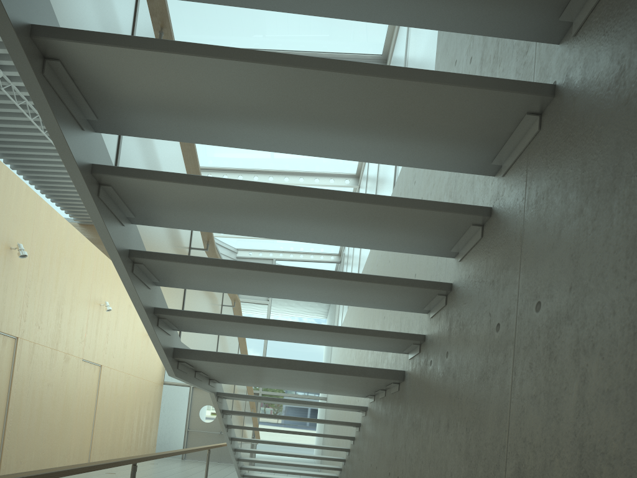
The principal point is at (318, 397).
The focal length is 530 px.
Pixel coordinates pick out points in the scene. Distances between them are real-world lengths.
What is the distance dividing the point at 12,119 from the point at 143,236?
715 cm

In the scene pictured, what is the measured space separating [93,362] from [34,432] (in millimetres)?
2314

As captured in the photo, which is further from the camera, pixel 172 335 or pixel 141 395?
pixel 141 395

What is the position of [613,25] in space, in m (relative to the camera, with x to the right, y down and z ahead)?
(0.69, -0.88, 1.25)

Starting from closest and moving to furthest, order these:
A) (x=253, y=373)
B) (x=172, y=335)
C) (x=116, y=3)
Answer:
(x=116, y=3) < (x=172, y=335) < (x=253, y=373)

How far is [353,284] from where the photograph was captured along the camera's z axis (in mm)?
2522

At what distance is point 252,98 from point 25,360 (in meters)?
7.18

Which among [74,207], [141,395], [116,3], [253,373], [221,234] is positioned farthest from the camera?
[221,234]

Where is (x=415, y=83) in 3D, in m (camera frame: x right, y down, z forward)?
(0.28, -0.91, 1.54)

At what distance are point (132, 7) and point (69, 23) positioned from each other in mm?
672

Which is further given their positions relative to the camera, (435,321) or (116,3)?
(435,321)

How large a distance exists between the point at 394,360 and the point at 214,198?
2162 mm

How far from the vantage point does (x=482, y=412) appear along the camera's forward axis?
6.20 feet

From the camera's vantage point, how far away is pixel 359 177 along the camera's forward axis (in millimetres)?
10315

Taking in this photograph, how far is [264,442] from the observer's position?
6.68 metres

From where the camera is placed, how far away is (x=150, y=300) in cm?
284

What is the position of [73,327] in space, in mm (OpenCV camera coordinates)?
(-4199, -1193, 9066)

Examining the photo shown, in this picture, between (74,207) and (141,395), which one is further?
(141,395)

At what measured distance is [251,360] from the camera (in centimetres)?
344

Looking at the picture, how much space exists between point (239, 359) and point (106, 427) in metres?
8.62

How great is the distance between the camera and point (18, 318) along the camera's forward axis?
7330 mm

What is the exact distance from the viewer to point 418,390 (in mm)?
2979

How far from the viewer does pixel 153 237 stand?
2.85 meters
